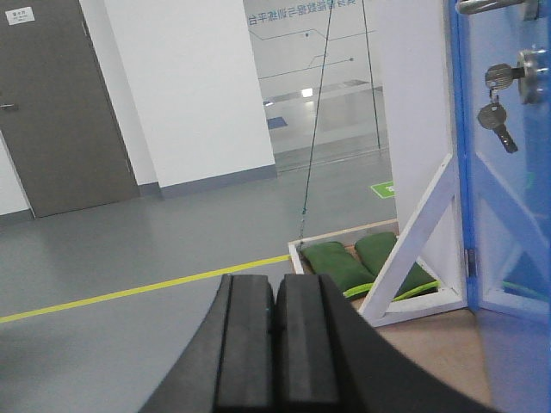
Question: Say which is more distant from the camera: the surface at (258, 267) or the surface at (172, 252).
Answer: the surface at (172, 252)

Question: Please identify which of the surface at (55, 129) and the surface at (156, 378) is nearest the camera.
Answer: the surface at (156, 378)

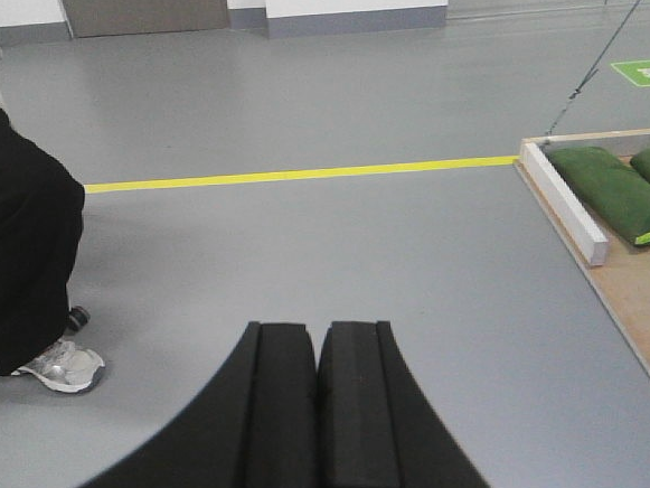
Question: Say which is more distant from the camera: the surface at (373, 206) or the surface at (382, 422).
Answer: the surface at (373, 206)

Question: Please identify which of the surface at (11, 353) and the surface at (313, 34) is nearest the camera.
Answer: the surface at (11, 353)

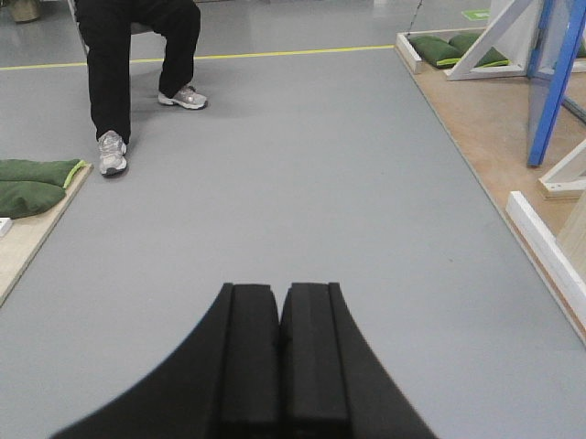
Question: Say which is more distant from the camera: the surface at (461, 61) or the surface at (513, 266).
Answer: the surface at (461, 61)

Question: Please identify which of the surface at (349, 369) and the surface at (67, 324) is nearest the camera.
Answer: the surface at (349, 369)

